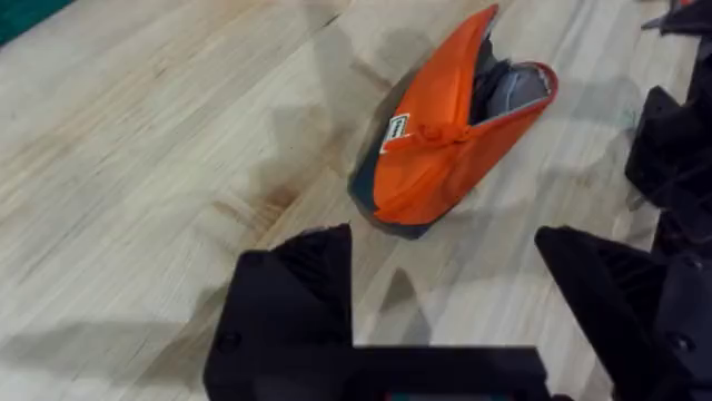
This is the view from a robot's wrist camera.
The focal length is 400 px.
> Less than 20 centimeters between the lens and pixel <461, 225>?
No.
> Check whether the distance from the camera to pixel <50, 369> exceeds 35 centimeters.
No.
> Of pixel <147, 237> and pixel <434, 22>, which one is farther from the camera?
pixel <434, 22>
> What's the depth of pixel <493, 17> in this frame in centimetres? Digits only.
35.5
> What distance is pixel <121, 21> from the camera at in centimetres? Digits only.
32.3
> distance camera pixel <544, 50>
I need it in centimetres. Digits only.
53.2
